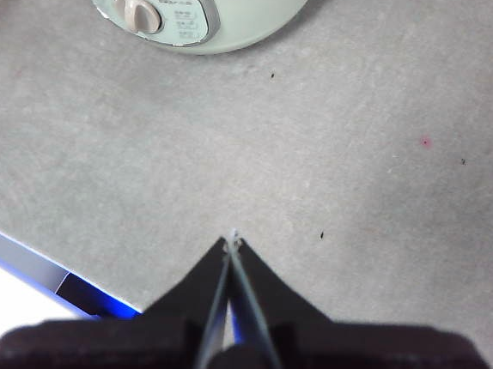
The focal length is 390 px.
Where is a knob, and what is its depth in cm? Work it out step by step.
Position in the image: (140, 15)
Opposite edges: (124, 21), (151, 4)
Apparent span = sqrt((151 - 124)^2 + (21 - 4)^2) = 32 px
Real span ≈ 2.7 cm
Distance from the camera = focal length * real span / apparent span = 390 * 2.7 / 32 = 32.9 cm
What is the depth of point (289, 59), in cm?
39.4
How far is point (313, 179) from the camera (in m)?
0.361
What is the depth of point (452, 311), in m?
0.325
